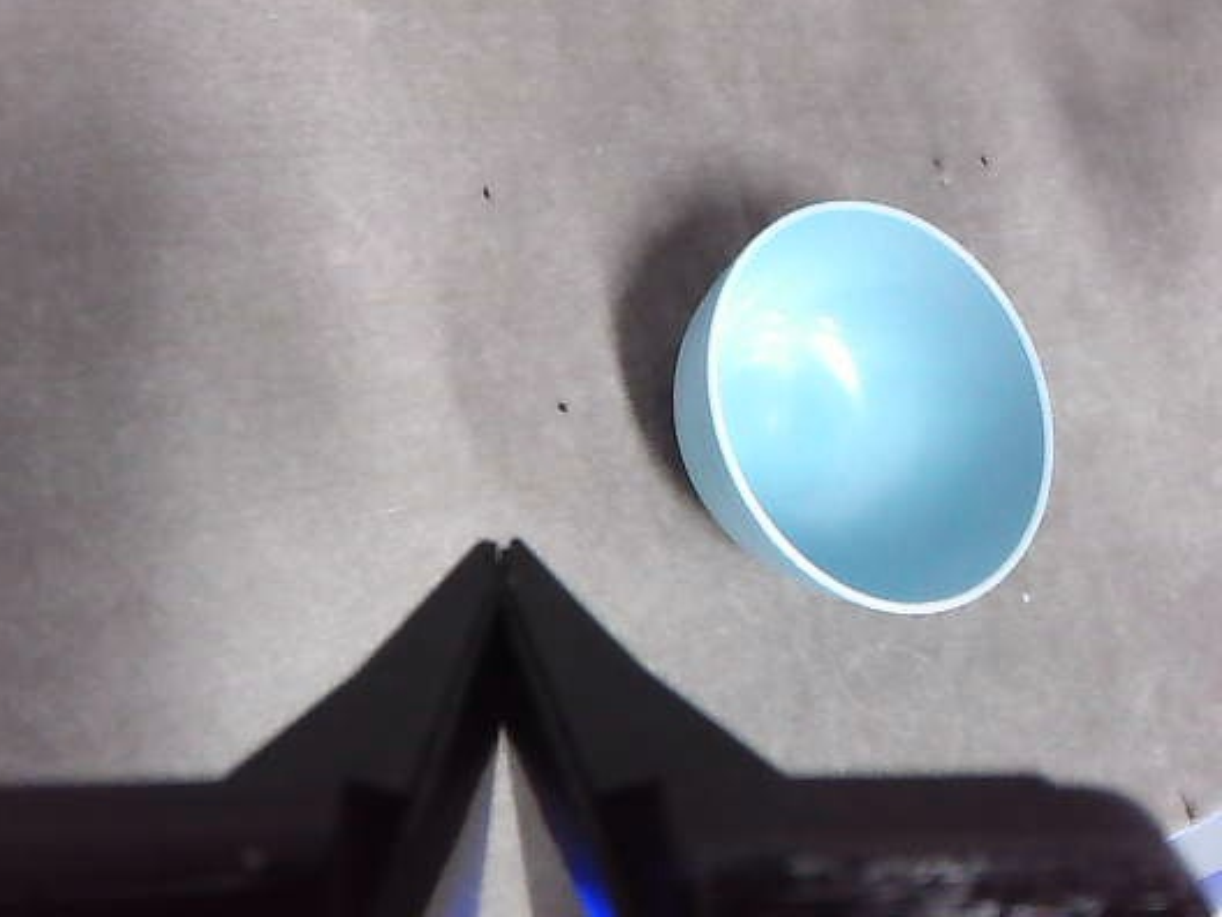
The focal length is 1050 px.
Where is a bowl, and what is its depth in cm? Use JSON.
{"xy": [864, 413], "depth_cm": 35.5}
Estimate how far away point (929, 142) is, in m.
0.41
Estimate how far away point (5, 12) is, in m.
0.29
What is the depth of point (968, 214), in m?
0.41
